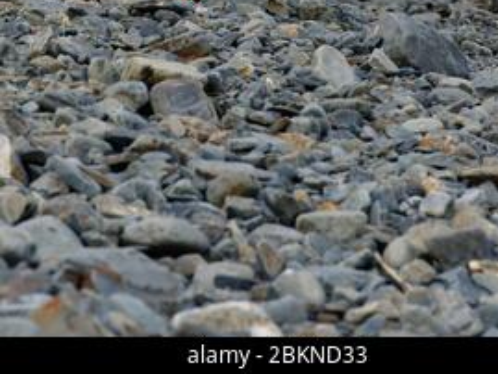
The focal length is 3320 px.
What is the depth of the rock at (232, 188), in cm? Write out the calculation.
Opposite edges: (205, 195), (257, 179)
Physical size ≈ 13.0 cm
Size in the image = √((257 − 205)² + (195 − 179)²) = 54 px
Depth = focal length × physical size ÷ size in the image = 3320 × 13.0 ÷ 54 = 799.3 cm
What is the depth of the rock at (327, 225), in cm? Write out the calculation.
Opposite edges: (295, 224), (366, 226)
Physical size ≈ 16.6 cm
Size in the image = √((366 − 295)² + (226 − 224)²) = 71 px
Depth = focal length × physical size ÷ size in the image = 3320 × 16.6 ÷ 71 = 776.2 cm
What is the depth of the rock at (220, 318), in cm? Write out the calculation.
Opposite edges: (171, 325), (277, 325)
Physical size ≈ 20.7 cm
Size in the image = 277 − 171 = 106 px
Depth = focal length × physical size ÷ size in the image = 3320 × 20.7 ÷ 106 = 648.3 cm
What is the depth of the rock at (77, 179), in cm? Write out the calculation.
Opposite edges: (53, 156), (94, 196)
Physical size ≈ 13.3 cm
Size in the image = √((94 − 53)² + (196 − 156)²) = 57 px
Depth = focal length × physical size ÷ size in the image = 3320 × 13.3 ÷ 57 = 774.7 cm
